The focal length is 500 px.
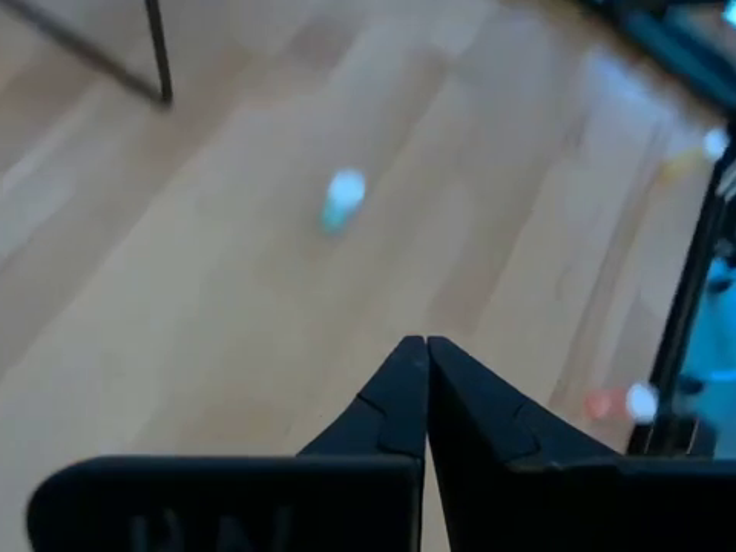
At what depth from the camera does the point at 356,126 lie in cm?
46.3

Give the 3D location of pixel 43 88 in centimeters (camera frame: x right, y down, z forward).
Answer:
(-25.4, -14.7, 39.0)

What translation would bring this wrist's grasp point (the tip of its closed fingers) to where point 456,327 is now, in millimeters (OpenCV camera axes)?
(67, 25, 330)

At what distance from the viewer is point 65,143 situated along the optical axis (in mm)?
384

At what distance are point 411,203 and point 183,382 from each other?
247 millimetres

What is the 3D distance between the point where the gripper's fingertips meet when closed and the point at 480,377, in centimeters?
2.7

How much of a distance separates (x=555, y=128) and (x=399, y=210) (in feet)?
0.716

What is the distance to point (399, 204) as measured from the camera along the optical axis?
45.5cm

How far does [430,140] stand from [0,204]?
1.174ft

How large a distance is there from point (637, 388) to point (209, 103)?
0.434m

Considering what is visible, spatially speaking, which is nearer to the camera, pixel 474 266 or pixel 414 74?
pixel 474 266

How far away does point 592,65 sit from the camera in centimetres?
57.7

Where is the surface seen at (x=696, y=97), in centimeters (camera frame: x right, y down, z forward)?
(41.5, -22.5, 61.8)

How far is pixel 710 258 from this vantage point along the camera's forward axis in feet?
1.802

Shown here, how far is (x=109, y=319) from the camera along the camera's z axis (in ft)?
1.184

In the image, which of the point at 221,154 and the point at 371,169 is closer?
the point at 221,154

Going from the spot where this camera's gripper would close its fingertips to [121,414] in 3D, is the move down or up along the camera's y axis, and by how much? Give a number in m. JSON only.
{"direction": "down", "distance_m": 0.077}

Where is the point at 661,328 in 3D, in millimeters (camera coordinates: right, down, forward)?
(305, 55, 508)

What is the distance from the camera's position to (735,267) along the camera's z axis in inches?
31.34

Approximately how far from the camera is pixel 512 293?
0.465 meters

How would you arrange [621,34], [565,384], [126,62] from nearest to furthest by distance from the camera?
[126,62] → [565,384] → [621,34]

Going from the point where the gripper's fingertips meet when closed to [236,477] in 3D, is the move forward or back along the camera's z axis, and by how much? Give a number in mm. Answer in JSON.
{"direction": "back", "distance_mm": 74}

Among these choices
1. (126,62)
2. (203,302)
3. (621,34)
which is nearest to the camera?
(203,302)

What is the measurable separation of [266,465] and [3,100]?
460 mm

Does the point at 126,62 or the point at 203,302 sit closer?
the point at 203,302

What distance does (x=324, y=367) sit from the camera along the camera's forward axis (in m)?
0.397

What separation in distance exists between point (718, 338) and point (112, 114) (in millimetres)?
1922
